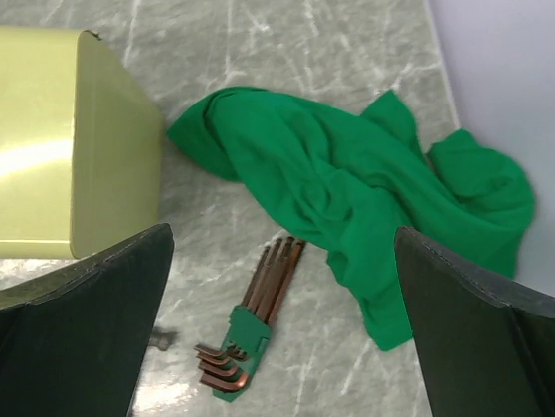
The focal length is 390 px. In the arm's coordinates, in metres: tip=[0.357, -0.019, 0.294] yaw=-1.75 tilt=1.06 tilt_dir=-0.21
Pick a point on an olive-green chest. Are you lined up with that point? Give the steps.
Olive-green chest: at (39, 138)
Spot straight below the gripper: (280, 251)
Gap right in the picture ≈ -0.148 m
Gap up in the picture ≈ 0.062 m
Picture right, in the arm's axes = (cos(yaw), sin(yaw)) = (cos(-1.75), sin(-1.75)) = (-0.178, -0.984)
Picture up, in the arm's axes = (-sin(yaw), cos(yaw)) = (0.984, -0.178)
Move = gap right × picture right + gap up × picture up = -0.148 × (-0.178, -0.984) + 0.062 × (0.984, -0.178) = (0.087, 0.135) m
Target = tip + move = (0.357, -0.019) + (0.087, 0.135) = (0.444, 0.116) m
Distance to move = √(0.087² + 0.135²) = 0.161 m
Lined up (within 0.02 m)? 0.161 ≥ 0.02, so no
